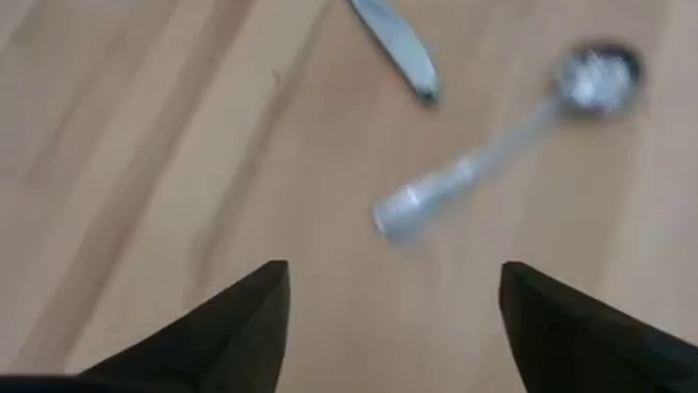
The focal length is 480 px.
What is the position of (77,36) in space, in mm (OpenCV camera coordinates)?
(-176, -104, 308)

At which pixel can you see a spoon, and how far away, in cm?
(510,142), 26.1 cm

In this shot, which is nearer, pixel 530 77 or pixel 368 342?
pixel 368 342

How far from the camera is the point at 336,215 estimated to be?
0.255m

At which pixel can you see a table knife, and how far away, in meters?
[377,8], 0.298 meters

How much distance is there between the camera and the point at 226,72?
0.951 ft

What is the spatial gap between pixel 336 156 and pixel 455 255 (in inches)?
3.30

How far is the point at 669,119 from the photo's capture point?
0.261 m

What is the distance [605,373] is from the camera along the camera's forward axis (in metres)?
0.069

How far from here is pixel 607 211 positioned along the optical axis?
0.806 ft

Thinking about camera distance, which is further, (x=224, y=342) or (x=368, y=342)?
(x=368, y=342)

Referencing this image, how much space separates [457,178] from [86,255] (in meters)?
0.205

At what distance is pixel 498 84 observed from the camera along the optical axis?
0.275m

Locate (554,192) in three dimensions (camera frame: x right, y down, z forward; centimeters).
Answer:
(10.9, -0.2, 25.1)

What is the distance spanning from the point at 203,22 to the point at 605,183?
256 mm

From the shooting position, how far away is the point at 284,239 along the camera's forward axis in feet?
0.827

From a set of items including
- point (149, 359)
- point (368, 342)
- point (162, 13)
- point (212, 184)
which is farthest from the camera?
point (162, 13)

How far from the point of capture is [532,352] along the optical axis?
90mm

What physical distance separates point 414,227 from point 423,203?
1.3 cm
